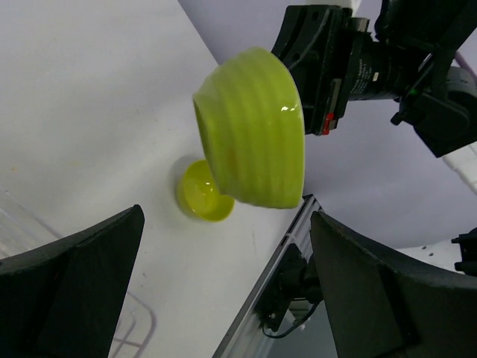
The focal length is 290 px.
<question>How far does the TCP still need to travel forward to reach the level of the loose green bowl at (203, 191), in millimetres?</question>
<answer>252 millimetres</answer>
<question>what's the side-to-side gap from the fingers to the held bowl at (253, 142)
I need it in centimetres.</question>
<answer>1.4 centimetres to the right</answer>
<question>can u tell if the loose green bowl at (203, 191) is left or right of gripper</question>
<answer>left</answer>
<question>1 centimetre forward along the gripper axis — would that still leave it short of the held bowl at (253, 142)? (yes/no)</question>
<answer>yes</answer>
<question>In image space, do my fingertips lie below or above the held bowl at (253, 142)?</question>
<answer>below</answer>
